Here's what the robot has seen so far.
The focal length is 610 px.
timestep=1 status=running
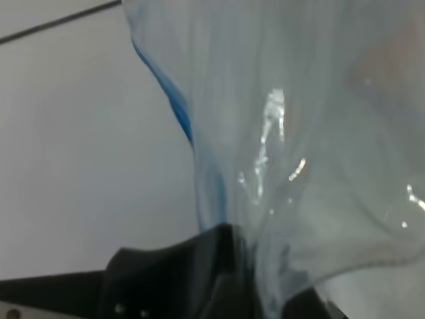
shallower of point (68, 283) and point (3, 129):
Point (68, 283).
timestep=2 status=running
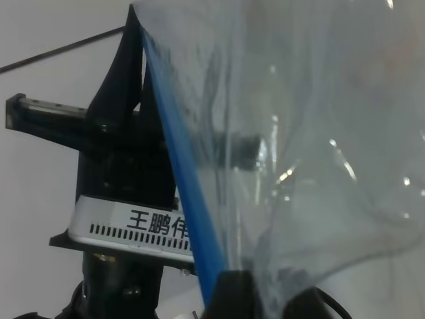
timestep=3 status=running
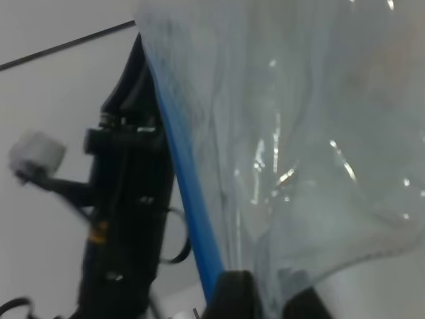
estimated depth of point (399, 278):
14.9 in.
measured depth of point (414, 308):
14.8 in.
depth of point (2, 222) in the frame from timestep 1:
21.6 in.
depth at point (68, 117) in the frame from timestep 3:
24.5 in.
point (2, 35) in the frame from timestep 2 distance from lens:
22.0 in.
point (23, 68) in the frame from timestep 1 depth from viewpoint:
20.7 in.
